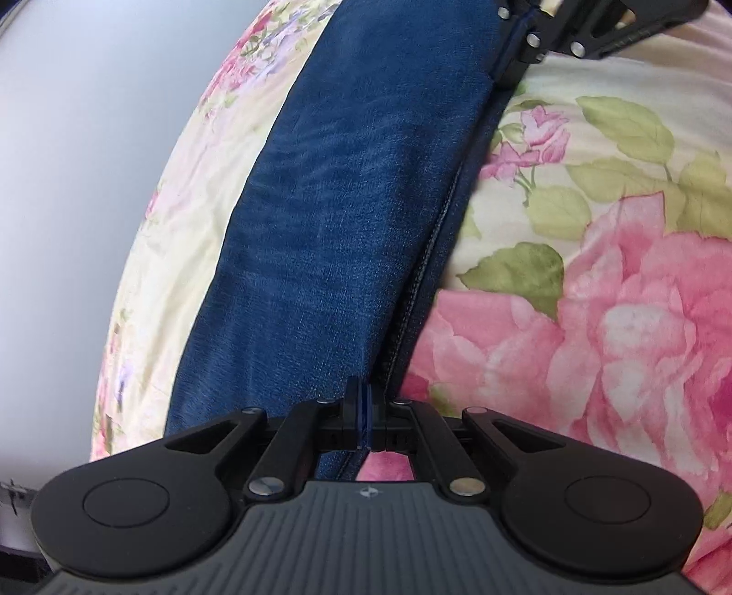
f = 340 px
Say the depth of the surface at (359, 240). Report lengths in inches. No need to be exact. 7 in
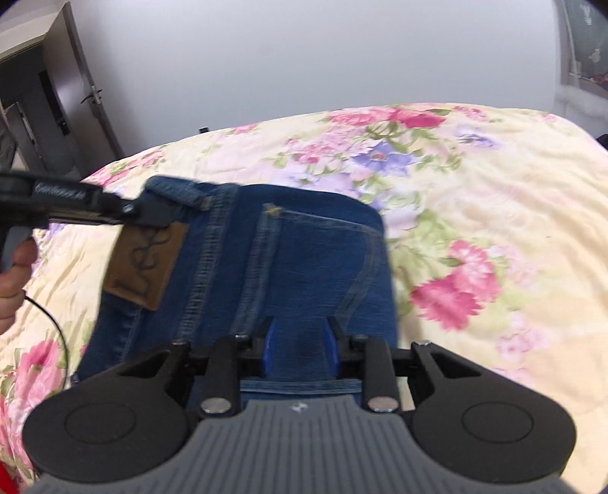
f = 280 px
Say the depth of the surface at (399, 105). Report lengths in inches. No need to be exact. 22 in
